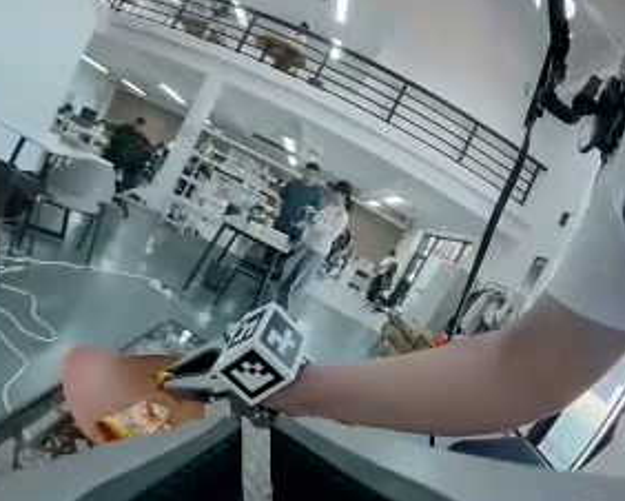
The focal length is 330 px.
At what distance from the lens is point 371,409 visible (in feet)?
1.12

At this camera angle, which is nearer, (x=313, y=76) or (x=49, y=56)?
(x=49, y=56)

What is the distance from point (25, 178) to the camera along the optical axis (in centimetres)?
128.3

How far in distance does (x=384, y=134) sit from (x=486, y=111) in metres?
1.83

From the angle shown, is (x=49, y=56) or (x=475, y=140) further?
(x=475, y=140)

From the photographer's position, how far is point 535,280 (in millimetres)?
4200

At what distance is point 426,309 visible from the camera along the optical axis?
5401 mm

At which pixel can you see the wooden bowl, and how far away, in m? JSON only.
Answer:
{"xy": [96, 382], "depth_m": 0.440}

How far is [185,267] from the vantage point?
331.8cm

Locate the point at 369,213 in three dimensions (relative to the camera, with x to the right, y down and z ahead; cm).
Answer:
(99.8, -64.2, 591.4)

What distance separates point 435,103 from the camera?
16.161ft

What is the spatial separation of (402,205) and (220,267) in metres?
3.61

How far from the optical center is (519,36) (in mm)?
4341

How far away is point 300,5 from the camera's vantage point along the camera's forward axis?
15.808 feet

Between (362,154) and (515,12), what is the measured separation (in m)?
3.22

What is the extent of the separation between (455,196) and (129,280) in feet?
14.57

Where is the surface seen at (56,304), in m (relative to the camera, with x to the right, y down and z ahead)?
(-1.442, 0.314, 1.554)

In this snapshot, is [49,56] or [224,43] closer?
[49,56]
